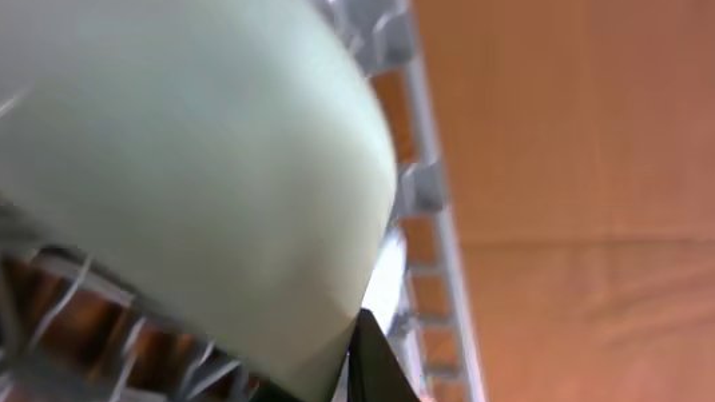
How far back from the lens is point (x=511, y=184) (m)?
~0.440 m

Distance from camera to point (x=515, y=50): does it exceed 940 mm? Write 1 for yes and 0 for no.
0

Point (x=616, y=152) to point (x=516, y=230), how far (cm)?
~11.5 cm

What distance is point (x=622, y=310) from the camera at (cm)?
~41.4 cm

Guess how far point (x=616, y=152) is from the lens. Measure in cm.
~38.1 cm

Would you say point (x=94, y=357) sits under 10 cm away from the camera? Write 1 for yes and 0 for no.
0

